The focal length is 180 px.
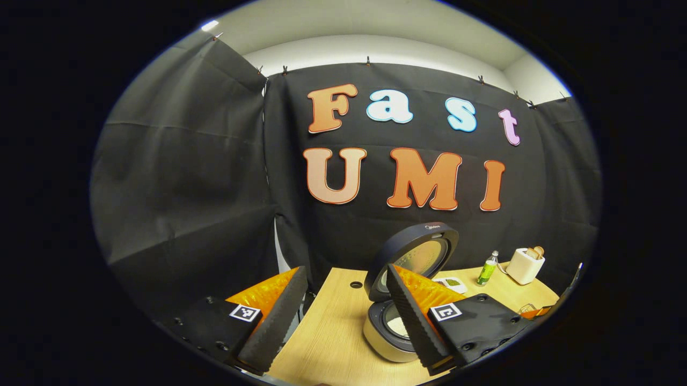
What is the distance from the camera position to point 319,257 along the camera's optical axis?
101.3 cm

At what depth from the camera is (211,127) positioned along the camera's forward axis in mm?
498

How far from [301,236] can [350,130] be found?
758 mm

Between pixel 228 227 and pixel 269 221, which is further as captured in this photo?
pixel 269 221

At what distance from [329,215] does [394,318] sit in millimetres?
649

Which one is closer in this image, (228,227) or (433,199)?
(228,227)

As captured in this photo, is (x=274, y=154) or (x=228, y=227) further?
(x=274, y=154)

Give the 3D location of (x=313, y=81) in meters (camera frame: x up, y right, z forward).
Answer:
(0.790, -0.189, 0.806)

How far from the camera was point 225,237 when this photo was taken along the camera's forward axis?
57.2cm

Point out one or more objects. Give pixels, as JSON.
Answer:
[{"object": "rice cooker", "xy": [378, 338]}]

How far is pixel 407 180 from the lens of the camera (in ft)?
2.534

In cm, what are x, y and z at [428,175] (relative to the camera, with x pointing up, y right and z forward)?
(11.2, 39.6, 74.7)

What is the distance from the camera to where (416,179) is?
2.499 feet

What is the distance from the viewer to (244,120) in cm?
71.0

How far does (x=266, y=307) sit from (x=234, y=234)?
2.367 ft

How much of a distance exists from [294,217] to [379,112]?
0.819 m

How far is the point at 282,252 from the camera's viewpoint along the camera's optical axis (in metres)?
1.012

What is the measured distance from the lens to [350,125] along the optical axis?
802 mm
